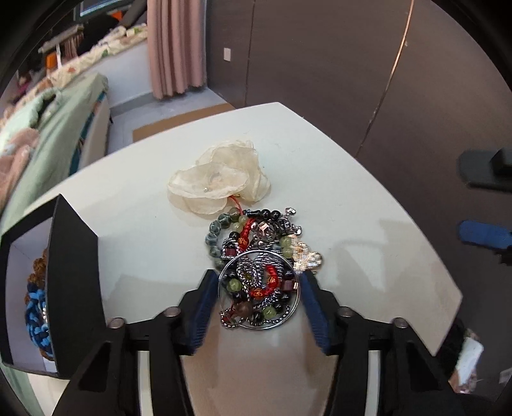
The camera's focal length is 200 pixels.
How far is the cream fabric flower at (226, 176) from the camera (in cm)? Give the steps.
Actual span ≈ 6.5 cm
Endpoints: (180, 196), (258, 164)
Span in pixels = √((258 - 180)² + (196 - 164)²) = 84 px
Distance from the camera = focal length × actual span / span in pixels = 200 × 6.5 / 84 = 15.5 cm
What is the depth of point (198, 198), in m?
0.149
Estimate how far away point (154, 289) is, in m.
0.115
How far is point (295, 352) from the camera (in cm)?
10.1
